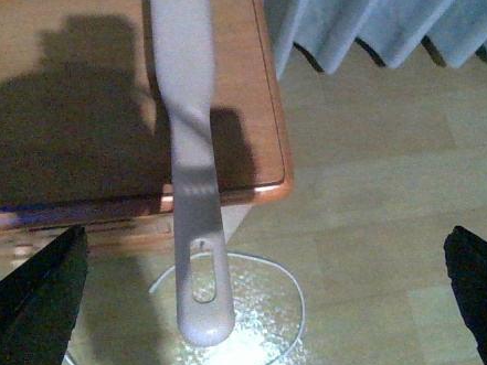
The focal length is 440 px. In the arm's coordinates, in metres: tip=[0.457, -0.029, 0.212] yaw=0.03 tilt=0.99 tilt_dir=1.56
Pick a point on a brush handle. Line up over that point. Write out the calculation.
Brush handle: pixel (181, 25)
Going straight down, the gripper lands at: (230, 300)
Offset right in the picture ~ -0.033 m
Offset up in the picture ~ 0.175 m
Picture right, in the arm's axes = (cos(yaw), sin(yaw)) = (cos(0.03), sin(0.03)) = (1.000, 0.030)
Picture up, in the arm's axes = (-sin(yaw), cos(yaw)) = (-0.030, 1.000)
Move = offset right * picture right + offset up * picture up = -0.033 * (1.000, 0.030) + 0.175 * (-0.030, 1.000) = (-0.038, 0.174) m
Target = tip + move = (0.457, -0.029) + (-0.038, 0.174) = (0.419, 0.145) m
Distance to move = sqrt((-0.038)**2 + 0.174**2) = 0.178 m
Lined up before moving (within 0.02 m)? 0.178 >= 0.02, so no
